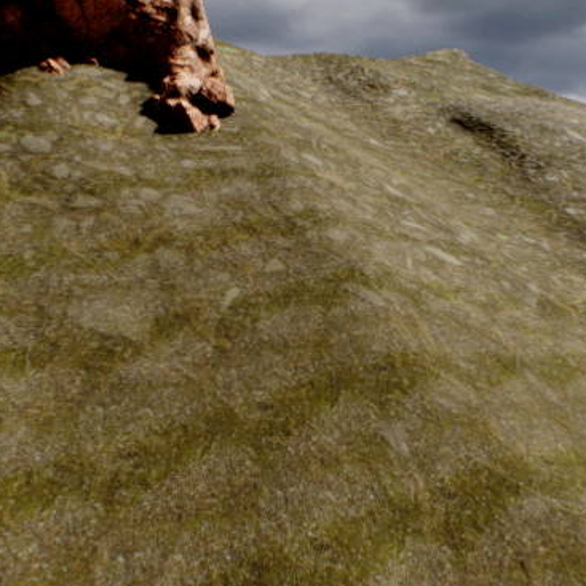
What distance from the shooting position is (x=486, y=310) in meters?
16.7

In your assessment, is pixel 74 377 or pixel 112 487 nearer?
pixel 112 487

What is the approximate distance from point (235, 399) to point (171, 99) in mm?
13967

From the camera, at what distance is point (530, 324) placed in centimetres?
1711

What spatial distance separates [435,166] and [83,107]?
20474mm

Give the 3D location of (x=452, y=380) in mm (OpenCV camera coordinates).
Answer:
(4142, 2239, 13110)

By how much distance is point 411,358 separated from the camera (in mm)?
13094

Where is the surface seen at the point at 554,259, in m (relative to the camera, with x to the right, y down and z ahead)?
(12.29, -1.61, 23.42)

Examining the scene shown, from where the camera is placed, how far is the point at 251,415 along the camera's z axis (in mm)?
11541

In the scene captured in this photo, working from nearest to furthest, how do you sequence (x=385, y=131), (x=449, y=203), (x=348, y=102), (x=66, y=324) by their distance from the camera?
1. (x=66, y=324)
2. (x=449, y=203)
3. (x=385, y=131)
4. (x=348, y=102)

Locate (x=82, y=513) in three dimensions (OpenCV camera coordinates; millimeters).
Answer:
(-3925, 4103, 9861)

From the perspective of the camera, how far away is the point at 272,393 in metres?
12.0

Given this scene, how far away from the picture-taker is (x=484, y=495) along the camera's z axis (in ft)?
35.7

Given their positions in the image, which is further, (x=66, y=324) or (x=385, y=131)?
(x=385, y=131)

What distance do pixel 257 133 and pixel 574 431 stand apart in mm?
15434

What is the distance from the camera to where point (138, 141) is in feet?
62.3

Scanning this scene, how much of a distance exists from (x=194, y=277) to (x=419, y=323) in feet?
21.3

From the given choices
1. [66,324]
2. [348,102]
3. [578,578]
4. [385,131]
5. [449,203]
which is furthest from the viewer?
[348,102]

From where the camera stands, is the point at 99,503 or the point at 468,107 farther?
the point at 468,107

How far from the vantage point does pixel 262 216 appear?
54.8ft

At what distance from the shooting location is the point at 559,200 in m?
28.4

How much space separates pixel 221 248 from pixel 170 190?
328 cm

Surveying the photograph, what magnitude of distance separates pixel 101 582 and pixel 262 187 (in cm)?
1256
